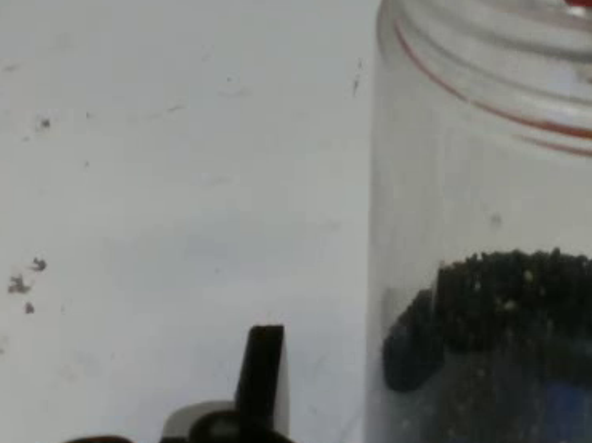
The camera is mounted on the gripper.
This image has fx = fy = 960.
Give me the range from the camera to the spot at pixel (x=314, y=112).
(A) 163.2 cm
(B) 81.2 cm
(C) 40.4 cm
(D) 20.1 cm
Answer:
C
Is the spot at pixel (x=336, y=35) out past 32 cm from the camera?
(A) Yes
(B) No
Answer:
A
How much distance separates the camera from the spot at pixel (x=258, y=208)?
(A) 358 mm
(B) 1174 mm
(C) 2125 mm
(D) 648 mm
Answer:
A
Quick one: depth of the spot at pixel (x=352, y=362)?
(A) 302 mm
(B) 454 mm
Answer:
A
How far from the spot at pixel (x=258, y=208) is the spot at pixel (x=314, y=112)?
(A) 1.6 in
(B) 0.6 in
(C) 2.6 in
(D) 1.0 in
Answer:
C
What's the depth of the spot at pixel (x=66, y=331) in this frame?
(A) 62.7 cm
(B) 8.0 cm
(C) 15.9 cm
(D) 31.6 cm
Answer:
D
